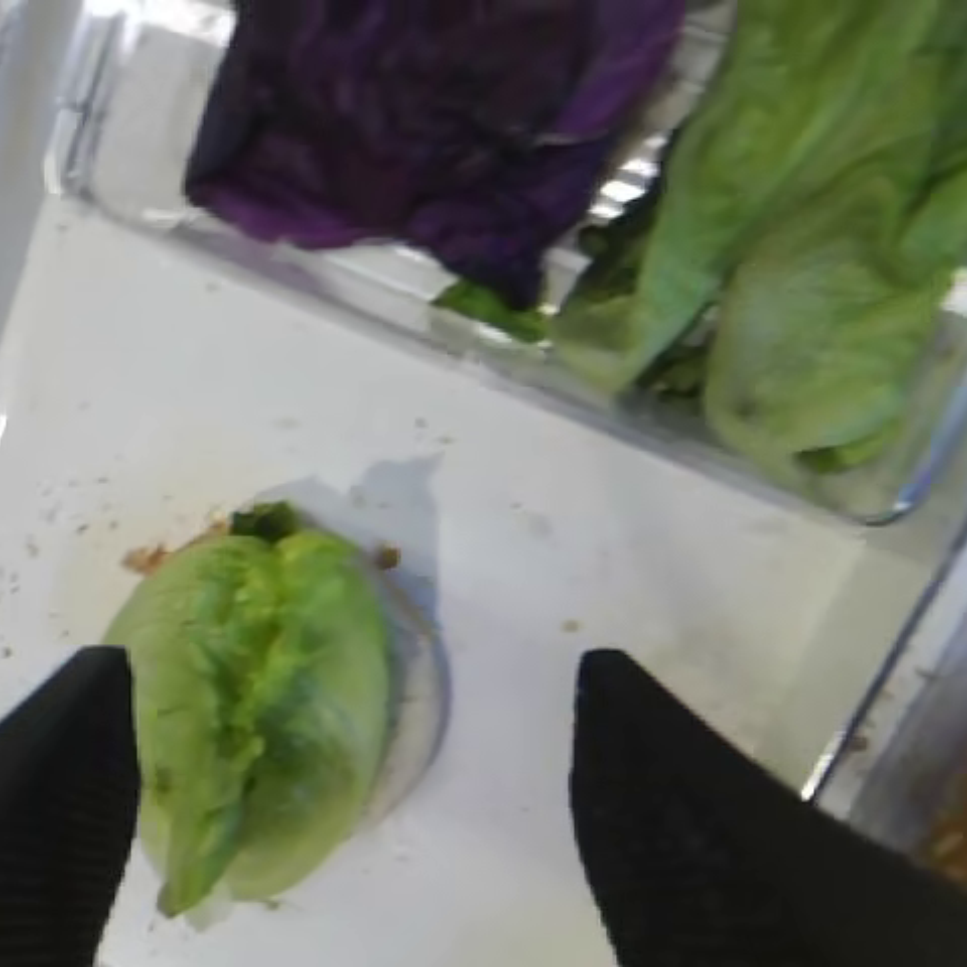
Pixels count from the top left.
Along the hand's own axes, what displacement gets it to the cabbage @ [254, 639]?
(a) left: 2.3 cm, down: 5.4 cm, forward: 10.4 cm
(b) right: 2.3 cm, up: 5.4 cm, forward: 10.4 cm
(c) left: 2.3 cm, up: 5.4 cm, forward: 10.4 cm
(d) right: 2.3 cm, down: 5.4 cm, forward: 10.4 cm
(a)
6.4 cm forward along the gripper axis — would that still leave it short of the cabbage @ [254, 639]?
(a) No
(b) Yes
(b)
